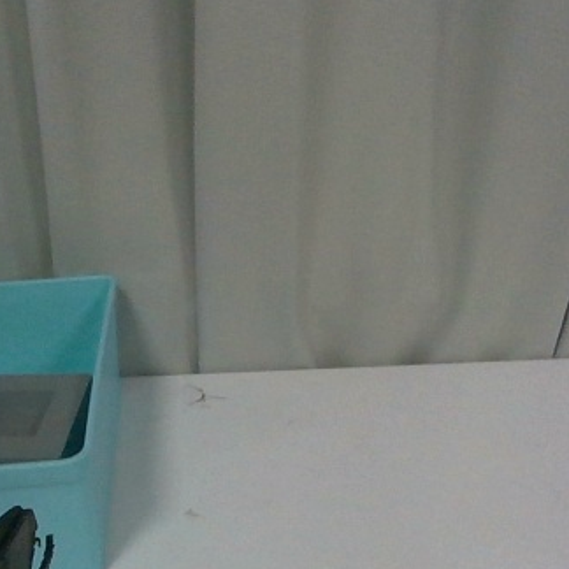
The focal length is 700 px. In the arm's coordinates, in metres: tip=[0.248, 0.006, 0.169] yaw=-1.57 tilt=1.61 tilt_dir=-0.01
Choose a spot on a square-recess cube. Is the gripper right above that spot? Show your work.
Square-recess cube: pixel (0, 418)
Going straight down, the gripper lands: below the image
Gap right in the image ≈ -0.163 m
Gap up in the image ≈ 0.299 m
Image right, in the arm's axes = (cos(yaw), sin(yaw)) = (cos(-1.57), sin(-1.57)) = (0.001, -1.000)
Image up, in the arm's axes = (-sin(yaw), cos(yaw)) = (1.000, 0.001)
Move = gap right · image right + gap up · image up = -0.163 · (0.001, -1.000) + 0.299 · (1.000, 0.001) = (0.299, 0.163) m
Goal = tip + move = (0.248, 0.006) + (0.299, 0.163) = (0.547, 0.169) m
Length of the move = √(0.299² + 0.163²) = 0.341 m
Lined up (within 0.02 m)? 0.341 ≥ 0.02, so no
